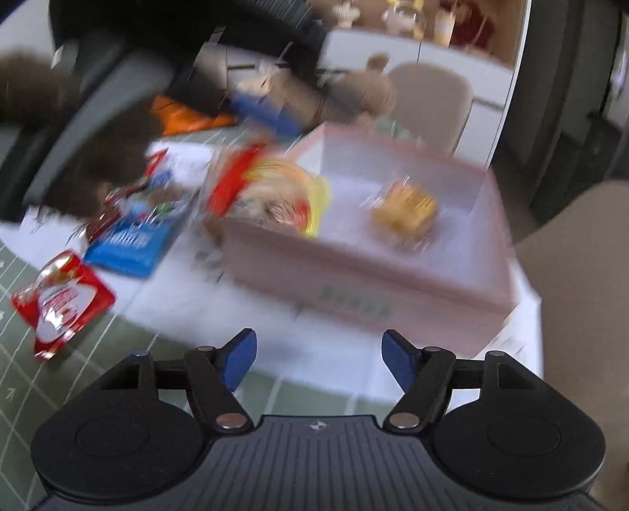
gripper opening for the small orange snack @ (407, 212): 5.5 cm
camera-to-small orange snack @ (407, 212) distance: 25.6 cm
